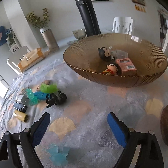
How far into the scene is the pink box located at x=126, y=66, counting from the camera (inches)?
6.8

Does the spot at pixel x=64, y=28 lie farther from the camera than the blue tube located at x=40, y=96? (yes/no)
Yes.

How far off is the spot at pixel x=115, y=51 from whoever took this picture (inches)?
8.6

